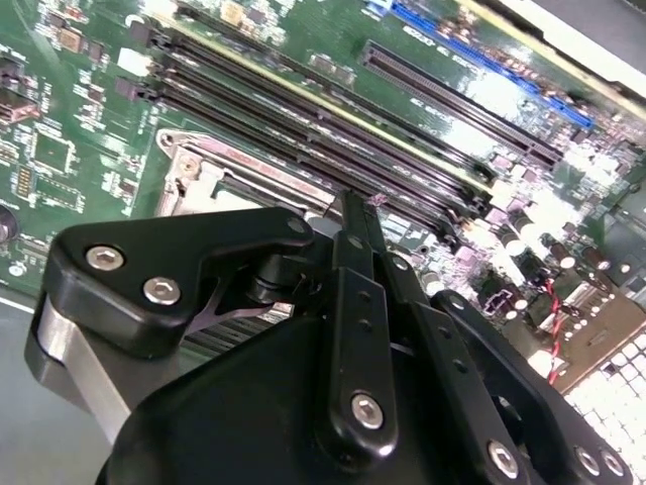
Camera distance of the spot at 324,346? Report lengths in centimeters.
7.8
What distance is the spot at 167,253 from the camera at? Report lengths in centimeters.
8.0
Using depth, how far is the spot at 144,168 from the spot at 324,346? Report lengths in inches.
5.4
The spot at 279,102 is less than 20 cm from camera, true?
Yes.
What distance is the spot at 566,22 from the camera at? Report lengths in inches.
3.3
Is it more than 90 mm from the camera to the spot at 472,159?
Yes.
